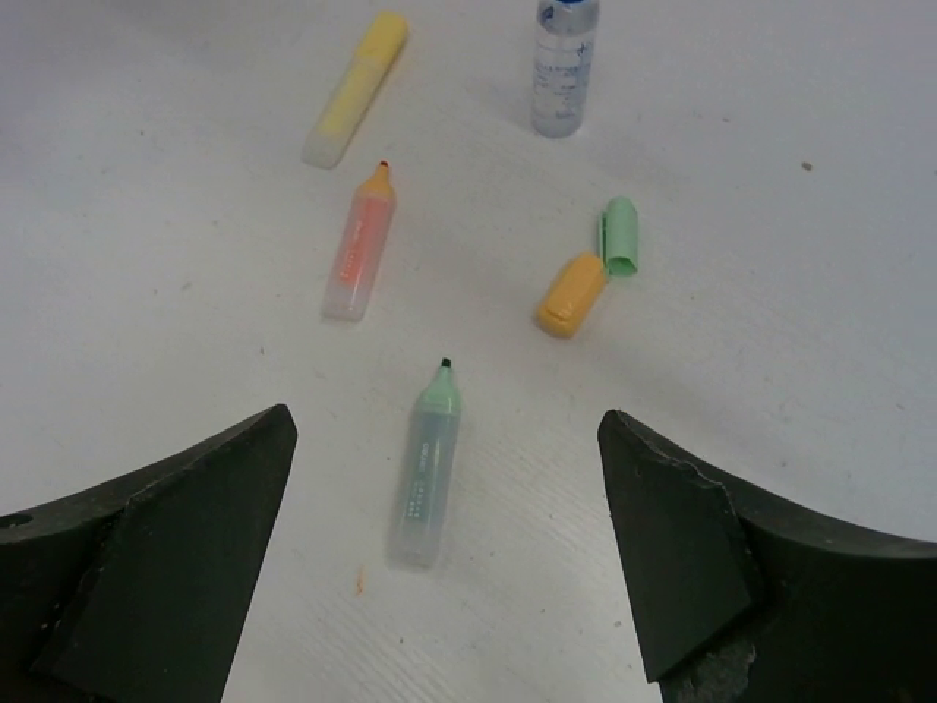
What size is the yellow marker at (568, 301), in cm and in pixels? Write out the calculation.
Actual span ≈ 4.8 cm
Opposite edges: (549, 333), (596, 257)
Apparent span = √((596 - 549)² + (333 - 257)²) = 89 px
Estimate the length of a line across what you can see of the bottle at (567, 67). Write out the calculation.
Actual span ≈ 3.0 cm
Opposite edges: (534, 66), (588, 69)
Apparent span = √((588 - 534)² + (69 - 66)²) = 54 px
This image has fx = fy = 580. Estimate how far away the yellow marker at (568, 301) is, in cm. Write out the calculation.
Distance = focal length · actual span / apparent span = 580 · 4.8 / 89 = 31.3 cm
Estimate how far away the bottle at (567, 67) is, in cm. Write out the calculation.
Distance = focal length · actual span / apparent span = 580 · 3.0 / 54 = 32.2 cm
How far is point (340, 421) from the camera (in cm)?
30.5
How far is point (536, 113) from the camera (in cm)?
34.6
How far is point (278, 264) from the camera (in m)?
0.34
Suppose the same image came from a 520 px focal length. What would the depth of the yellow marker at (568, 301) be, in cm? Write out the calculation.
Distance = focal length · actual span / apparent span = 520 · 4.8 / 89 = 28.0 cm
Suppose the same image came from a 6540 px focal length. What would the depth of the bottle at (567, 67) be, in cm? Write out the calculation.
Distance = focal length · actual span / apparent span = 6540 · 3.0 / 54 = 363.3 cm
